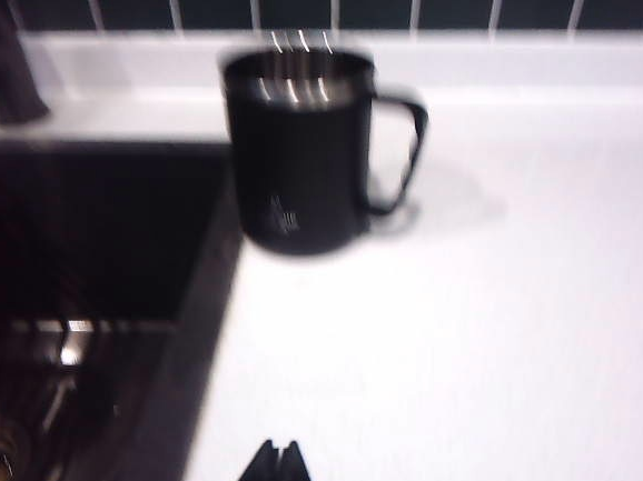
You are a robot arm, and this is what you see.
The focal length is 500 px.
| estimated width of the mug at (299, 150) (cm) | 10.7 |
